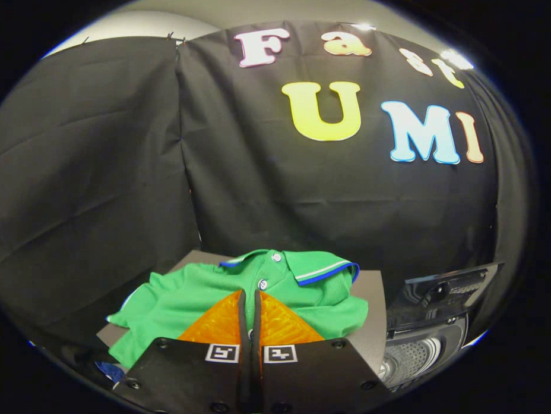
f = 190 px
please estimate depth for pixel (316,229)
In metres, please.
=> 0.845 m
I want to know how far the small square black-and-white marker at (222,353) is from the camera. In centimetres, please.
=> 5.5 cm
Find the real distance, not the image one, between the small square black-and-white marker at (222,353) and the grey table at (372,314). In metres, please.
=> 0.241 m
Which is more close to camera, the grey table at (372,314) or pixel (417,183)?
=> the grey table at (372,314)
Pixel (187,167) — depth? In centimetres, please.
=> 76.2 cm
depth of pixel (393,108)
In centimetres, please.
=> 60.1 cm
